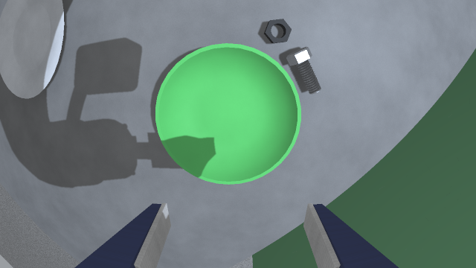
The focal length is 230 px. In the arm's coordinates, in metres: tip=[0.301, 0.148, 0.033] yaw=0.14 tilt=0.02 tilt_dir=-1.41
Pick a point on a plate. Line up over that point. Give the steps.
Plate: pixel (30, 44)
Spot straight below the gripper: (237, 134)
Offset right in the image ≈ -0.238 m
Offset up in the image ≈ 0.108 m
Image right, in the arm's axes = (cos(yaw), sin(yaw)) = (cos(0.14), sin(0.14)) = (0.990, 0.140)
Image up, in the arm's axes = (-sin(yaw), cos(yaw)) = (-0.140, 0.990)
Move = offset right × image right + offset up × image up = -0.238 × (0.990, 0.140) + 0.108 × (-0.140, 0.990) = (-0.251, 0.074) m
Goal = tip + move = (0.301, 0.148) + (-0.251, 0.074) = (0.050, 0.222) m
Length of the move = √((-0.251)² + 0.074²) = 0.262 m
Lined up to begin with (within 0.02 m)? 0.262 ≥ 0.02, so no
